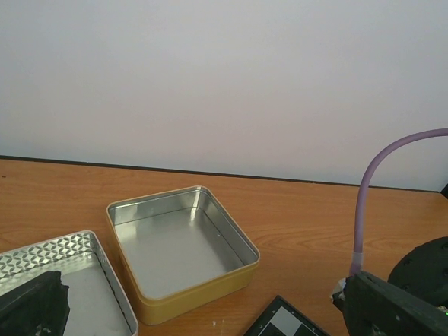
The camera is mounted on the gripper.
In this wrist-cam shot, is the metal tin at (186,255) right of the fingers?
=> no
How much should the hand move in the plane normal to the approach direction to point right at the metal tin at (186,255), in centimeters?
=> 3.0 left and 23.1 down
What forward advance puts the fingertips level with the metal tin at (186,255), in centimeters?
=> 31.2
